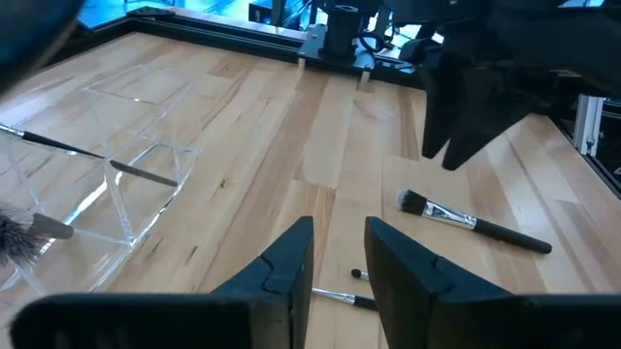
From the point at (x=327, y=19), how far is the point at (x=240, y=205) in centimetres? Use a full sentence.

Going straight from the point at (x=327, y=19) to the point at (x=240, y=205) covers 35.6 cm.

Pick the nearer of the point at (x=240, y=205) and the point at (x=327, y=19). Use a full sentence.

When the point at (x=240, y=205) and the point at (x=327, y=19) are compared by distance to the camera, the closer is the point at (x=240, y=205).

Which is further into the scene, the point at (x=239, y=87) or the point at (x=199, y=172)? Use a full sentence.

Between the point at (x=239, y=87) and the point at (x=199, y=172), the object deeper in the scene is the point at (x=239, y=87).

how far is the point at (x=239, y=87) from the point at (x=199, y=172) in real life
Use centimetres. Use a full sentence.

The actual distance between the point at (x=199, y=172) and the point at (x=239, y=87) is close to 18.7 cm.

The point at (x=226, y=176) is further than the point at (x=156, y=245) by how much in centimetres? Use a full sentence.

Relative to the camera, the point at (x=226, y=176) is deeper than the point at (x=156, y=245) by 6.6 cm.

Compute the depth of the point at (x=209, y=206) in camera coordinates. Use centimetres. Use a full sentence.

Relative to the camera, the point at (x=209, y=206) sits at a depth of 26.5 cm.

